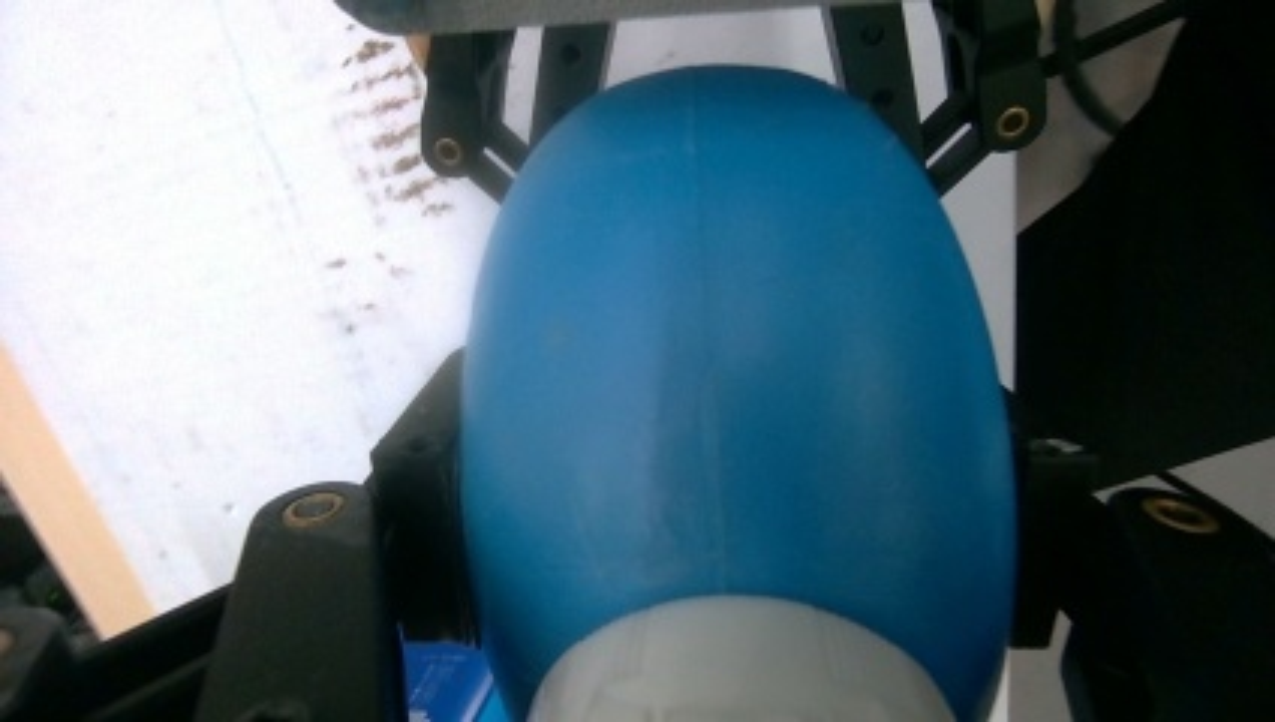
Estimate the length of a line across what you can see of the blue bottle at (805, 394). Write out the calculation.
Physical span ≈ 6.0 cm
Opposite edges: (464, 394), (999, 394)
Span in pixels = 999 - 464 = 535 px
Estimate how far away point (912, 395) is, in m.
0.07
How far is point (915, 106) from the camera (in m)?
0.11
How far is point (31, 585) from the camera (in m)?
1.20
